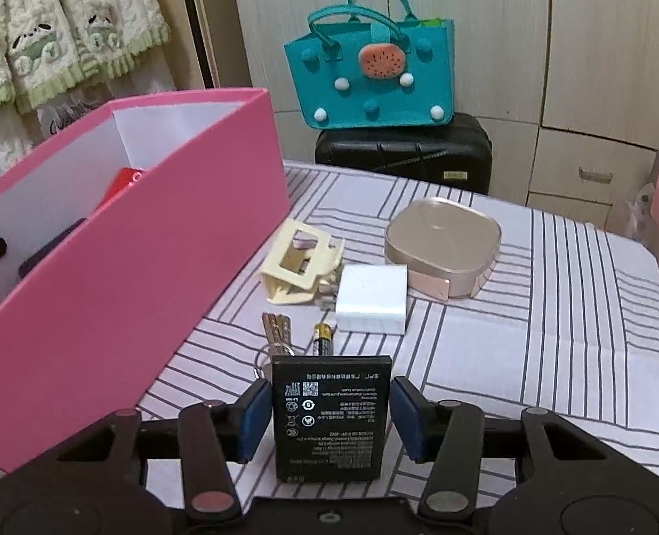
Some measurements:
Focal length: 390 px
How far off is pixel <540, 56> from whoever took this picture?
70 centimeters

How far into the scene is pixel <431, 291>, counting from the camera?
25 centimeters

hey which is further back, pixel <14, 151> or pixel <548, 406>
Pixel <14, 151>

